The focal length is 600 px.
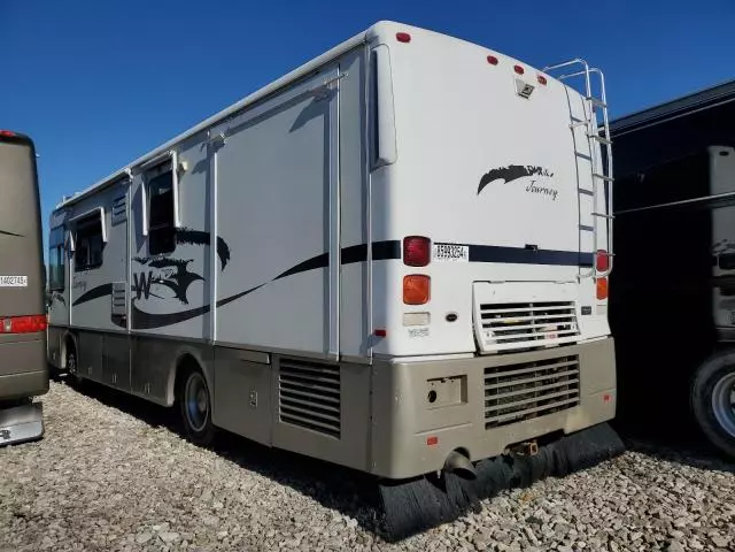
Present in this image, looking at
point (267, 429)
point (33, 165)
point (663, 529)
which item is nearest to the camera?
point (663, 529)

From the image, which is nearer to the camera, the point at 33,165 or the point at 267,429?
the point at 267,429

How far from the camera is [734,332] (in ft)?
14.6

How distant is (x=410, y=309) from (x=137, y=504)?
89.8 inches

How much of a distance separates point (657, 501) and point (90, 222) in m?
7.07

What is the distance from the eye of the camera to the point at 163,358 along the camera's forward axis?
579 cm

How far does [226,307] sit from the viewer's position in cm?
477

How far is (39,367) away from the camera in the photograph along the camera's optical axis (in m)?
5.42

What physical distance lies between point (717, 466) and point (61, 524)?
179 inches

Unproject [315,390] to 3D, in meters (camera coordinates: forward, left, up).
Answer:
(3.92, 0.34, -0.74)

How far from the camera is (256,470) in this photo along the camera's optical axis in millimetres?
4707

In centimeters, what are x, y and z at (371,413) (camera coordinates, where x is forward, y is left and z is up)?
(346, -2, -79)

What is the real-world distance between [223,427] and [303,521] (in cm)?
143

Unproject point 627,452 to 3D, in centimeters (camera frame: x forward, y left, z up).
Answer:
(488, -211, -143)

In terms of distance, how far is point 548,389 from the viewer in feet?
13.6

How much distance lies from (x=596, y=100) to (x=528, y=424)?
8.54 ft

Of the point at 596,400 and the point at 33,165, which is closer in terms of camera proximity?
the point at 596,400

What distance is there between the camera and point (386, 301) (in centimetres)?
341

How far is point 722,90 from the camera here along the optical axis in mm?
4828

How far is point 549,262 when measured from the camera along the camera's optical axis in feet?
14.1

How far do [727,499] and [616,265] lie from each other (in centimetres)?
219

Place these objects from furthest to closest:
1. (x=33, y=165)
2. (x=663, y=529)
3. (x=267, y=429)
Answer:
(x=33, y=165) → (x=267, y=429) → (x=663, y=529)

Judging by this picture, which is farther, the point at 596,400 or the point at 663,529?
the point at 596,400
